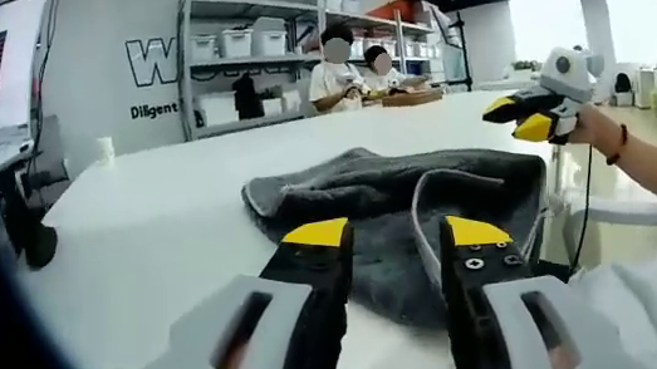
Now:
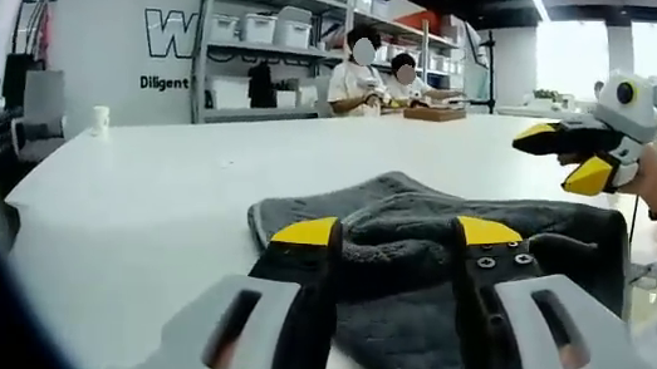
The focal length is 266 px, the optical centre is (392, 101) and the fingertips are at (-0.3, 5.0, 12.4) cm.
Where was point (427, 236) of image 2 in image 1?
[365, 182]
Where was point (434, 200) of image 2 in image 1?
[372, 159]
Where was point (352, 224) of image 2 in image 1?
[317, 183]
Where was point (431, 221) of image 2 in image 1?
[368, 172]
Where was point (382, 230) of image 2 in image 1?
[336, 182]
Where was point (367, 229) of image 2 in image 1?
[327, 183]
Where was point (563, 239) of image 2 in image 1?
[464, 175]
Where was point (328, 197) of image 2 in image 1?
[304, 173]
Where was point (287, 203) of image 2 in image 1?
[271, 181]
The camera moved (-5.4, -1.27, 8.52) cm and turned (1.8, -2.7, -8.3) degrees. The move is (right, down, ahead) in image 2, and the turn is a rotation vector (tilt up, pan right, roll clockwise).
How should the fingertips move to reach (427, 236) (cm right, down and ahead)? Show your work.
In image 1: (365, 182)
Lens distortion: too large to triangulate
Depth ≈ 18.0 cm
Right of the camera ≈ 2.6 cm
Down from the camera ≈ 10.1 cm
Offset = (right, down, depth) - fingertips = (2.6, 10.1, 18.0) - (-0.3, 5.0, 12.4) = (2.9, 5.1, 5.6) cm
Between the fingers? no
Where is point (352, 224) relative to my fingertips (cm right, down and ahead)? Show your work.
In image 1: (317, 183)
Lens distortion: too large to triangulate
Depth ≈ 20.5 cm
Right of the camera ≈ -3.4 cm
Down from the camera ≈ 10.3 cm
Offset = (right, down, depth) - fingertips = (-3.4, 10.3, 20.5) - (-0.3, 5.0, 12.4) = (-3.1, 5.3, 8.1) cm
Between the fingers? no
